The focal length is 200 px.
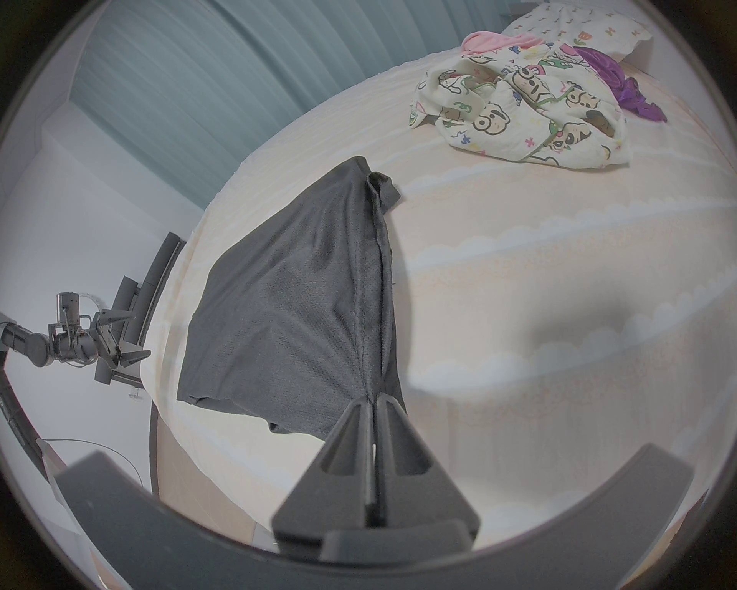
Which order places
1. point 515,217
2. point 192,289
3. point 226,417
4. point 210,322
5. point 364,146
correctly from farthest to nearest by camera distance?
point 192,289
point 364,146
point 210,322
point 226,417
point 515,217

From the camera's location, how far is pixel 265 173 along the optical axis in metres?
0.48

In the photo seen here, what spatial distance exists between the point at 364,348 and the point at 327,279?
0.192ft

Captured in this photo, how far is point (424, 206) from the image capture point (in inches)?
5.91

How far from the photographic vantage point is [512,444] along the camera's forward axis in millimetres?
67

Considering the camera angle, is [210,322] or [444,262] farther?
[210,322]

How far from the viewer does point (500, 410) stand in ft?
0.25

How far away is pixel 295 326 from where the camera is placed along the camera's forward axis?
13.5cm

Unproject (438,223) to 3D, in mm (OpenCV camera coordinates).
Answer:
(52, -53, 138)

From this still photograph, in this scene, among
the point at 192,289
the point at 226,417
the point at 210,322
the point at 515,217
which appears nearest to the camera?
the point at 515,217

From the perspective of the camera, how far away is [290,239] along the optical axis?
0.18m

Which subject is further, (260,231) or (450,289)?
(260,231)

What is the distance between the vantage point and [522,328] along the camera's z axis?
0.09 meters

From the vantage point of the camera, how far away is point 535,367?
0.08 m

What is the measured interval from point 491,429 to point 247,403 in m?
0.16

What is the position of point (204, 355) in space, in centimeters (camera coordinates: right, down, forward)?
(-19.5, 7.2, 19.0)

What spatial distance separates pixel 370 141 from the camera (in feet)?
0.82

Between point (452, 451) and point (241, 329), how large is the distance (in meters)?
0.19

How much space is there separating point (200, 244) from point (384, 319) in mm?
736

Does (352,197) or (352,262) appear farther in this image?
(352,197)

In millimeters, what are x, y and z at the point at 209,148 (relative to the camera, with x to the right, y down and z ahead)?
(-1402, -1297, 1204)

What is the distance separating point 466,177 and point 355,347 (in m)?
0.16

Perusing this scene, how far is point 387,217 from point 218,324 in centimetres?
21.6
